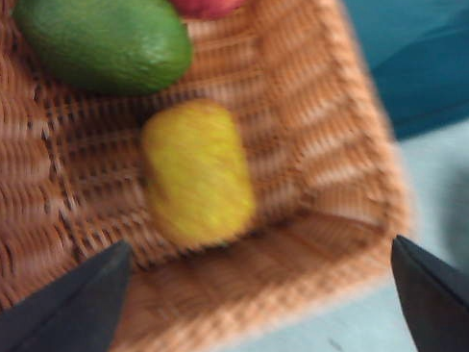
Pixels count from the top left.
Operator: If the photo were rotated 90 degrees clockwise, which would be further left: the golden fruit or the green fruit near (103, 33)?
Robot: the golden fruit
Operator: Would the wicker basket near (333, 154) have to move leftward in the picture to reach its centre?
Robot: yes
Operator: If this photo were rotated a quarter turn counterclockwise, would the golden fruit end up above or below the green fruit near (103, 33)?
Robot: above
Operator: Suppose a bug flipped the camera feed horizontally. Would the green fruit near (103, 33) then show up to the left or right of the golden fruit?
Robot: right
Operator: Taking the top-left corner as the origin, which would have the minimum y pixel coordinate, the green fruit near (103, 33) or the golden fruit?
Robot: the green fruit
